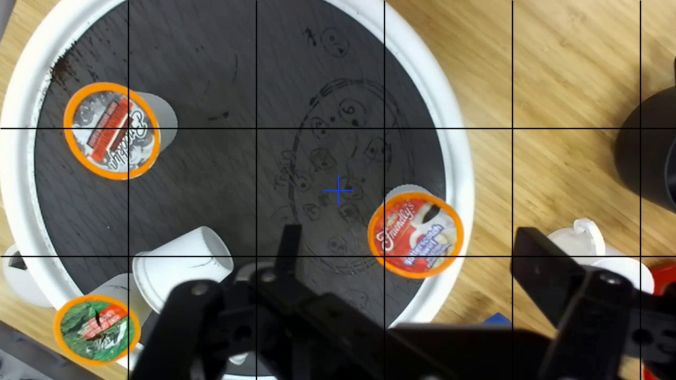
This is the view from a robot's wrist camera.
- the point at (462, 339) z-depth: 0.092 metres
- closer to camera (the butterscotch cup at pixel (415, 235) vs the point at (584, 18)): The butterscotch cup at pixel (415, 235)
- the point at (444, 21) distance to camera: 0.383 metres
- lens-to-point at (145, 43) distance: 0.227 metres
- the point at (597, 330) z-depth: 0.086 metres
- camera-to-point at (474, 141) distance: 0.414 metres
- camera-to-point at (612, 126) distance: 0.403 metres
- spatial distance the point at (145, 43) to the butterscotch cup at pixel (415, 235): 0.191 metres
